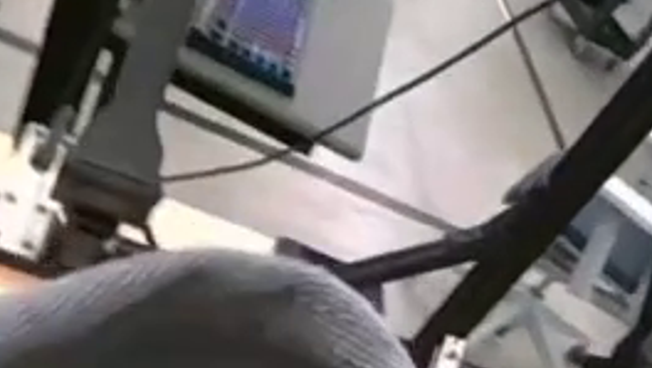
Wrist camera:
**Question:** I need to know which of point 312,100 and point 53,230 is farther from the camera. Tell me briefly.
**Answer:** Point 312,100 is the more distant one.

**Question:** In this picture, how far from the camera is point 230,228 in centimeters? Tell me briefly.
**Answer:** Around 92.6cm.

**Question:** i need the depth for point 645,124
Give it in centimeters. Tell me briefly.
**Answer:** Roughly 66.5cm.

